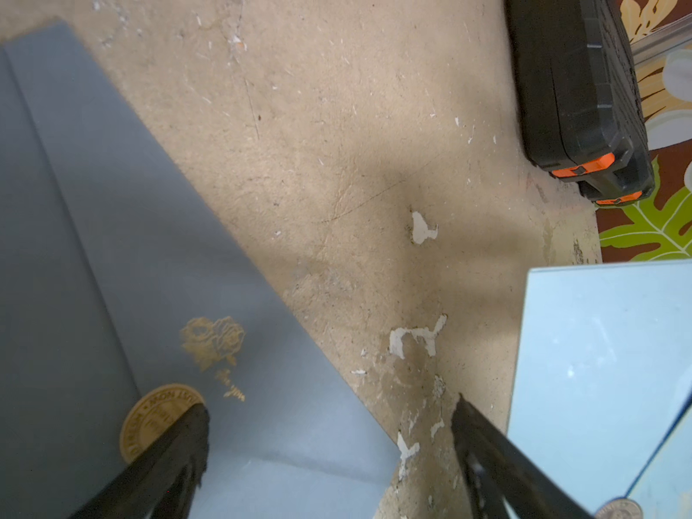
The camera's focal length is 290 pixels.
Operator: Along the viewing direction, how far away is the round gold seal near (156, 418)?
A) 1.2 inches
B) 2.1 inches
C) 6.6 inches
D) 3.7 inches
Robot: D
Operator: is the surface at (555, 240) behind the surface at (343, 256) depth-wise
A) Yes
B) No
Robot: A
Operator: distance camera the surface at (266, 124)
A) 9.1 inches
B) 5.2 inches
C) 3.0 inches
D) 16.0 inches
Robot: B
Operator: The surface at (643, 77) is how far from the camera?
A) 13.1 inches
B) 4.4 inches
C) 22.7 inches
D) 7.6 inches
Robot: C
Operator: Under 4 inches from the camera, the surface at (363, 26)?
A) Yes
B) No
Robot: B
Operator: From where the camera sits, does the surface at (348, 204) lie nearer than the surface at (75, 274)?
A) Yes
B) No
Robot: B
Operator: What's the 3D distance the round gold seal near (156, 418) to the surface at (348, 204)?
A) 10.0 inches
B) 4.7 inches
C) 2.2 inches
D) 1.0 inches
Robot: B
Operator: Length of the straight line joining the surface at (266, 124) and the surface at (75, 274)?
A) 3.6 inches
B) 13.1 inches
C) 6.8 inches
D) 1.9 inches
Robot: A
